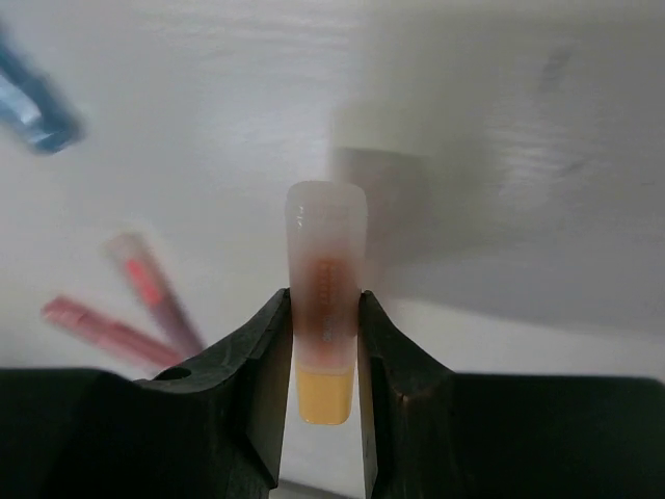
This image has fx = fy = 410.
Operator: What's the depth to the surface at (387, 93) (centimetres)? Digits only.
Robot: 11.1
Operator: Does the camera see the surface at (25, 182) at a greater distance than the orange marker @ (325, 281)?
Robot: yes
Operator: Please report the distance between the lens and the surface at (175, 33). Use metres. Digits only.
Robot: 0.114
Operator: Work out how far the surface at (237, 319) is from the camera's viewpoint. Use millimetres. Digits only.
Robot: 207
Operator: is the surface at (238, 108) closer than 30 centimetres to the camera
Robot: yes
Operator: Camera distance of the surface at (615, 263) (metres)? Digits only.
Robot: 0.129
